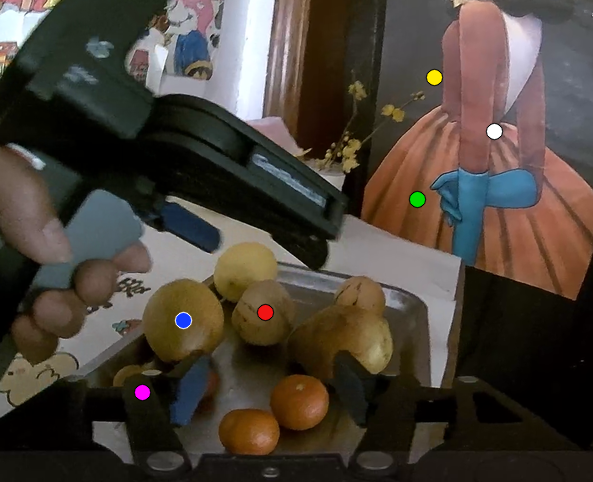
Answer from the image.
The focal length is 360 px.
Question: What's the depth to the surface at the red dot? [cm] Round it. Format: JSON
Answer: {"result_cm": 23}

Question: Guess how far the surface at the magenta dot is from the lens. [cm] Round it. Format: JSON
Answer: {"result_cm": 8}

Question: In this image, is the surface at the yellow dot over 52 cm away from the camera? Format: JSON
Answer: {"result": true}

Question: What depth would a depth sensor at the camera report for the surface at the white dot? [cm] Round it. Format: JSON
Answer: {"result_cm": 68}

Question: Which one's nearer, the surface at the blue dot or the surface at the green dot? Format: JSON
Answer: {"result": "surface at the blue dot"}

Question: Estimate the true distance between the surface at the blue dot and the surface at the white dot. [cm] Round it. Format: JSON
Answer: {"result_cm": 75}

